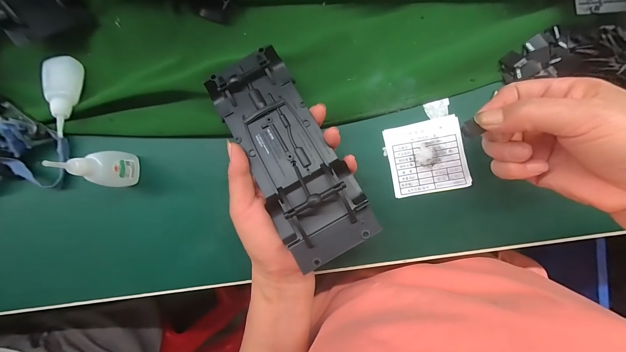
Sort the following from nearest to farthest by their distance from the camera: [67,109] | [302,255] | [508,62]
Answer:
[302,255], [508,62], [67,109]

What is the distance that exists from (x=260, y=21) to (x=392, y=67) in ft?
0.47

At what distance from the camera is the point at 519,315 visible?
0.544 ft

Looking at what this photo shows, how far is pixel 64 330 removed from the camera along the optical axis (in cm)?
46.2

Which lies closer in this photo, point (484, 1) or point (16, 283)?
point (484, 1)

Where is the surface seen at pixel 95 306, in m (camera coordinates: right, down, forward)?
(-0.390, 0.234, 0.482)

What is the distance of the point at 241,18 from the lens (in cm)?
28.0

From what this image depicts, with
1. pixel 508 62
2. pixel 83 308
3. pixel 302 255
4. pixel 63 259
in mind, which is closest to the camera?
pixel 302 255

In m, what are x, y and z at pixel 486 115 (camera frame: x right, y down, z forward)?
(0.121, -0.042, 0.188)

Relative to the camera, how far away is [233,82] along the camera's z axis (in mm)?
233

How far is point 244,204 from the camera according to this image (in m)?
0.22

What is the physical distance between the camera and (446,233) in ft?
0.85

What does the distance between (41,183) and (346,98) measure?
1.103 feet

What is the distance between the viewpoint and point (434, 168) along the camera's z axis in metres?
0.26

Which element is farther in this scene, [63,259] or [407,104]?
[63,259]

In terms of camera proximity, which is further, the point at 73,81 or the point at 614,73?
the point at 73,81

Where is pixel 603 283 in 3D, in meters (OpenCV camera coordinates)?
(0.691, 0.255, 0.640)

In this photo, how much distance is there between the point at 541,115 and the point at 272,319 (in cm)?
25.2

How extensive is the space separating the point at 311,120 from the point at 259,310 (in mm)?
175

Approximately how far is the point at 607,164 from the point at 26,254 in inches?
32.10

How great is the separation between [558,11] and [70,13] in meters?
0.47

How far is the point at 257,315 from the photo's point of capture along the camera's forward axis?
0.24m

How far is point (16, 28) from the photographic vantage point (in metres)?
0.26
